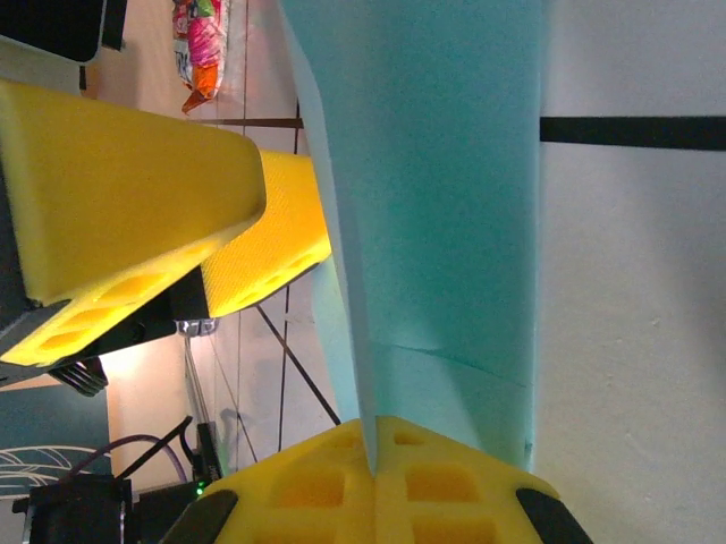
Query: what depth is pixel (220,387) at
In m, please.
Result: 0.392 m
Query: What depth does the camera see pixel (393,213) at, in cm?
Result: 10.8 cm
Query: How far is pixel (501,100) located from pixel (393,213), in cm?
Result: 3.7 cm
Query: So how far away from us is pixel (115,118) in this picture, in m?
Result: 0.070 m
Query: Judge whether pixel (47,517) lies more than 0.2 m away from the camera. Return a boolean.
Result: True
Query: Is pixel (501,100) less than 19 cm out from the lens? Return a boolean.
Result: True
